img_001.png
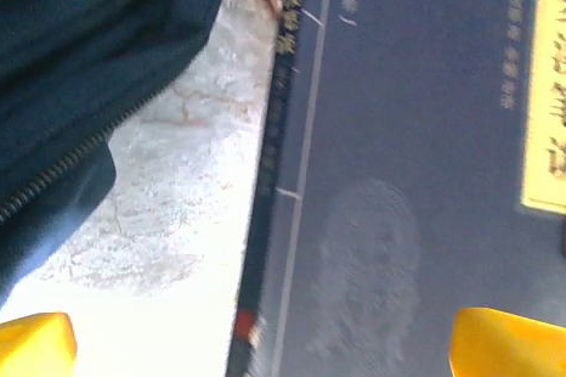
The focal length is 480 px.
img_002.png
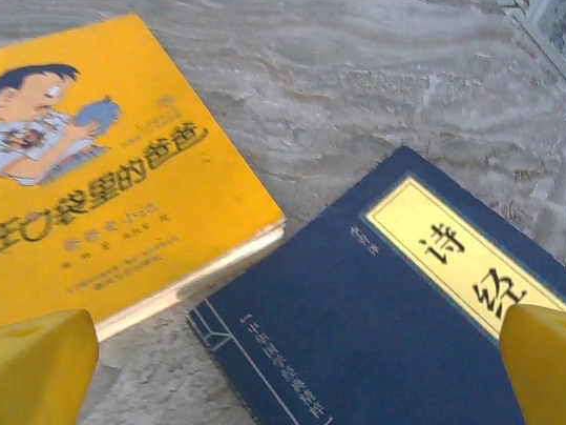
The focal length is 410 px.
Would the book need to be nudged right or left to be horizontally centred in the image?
Right.
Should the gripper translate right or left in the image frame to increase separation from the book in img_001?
Left.
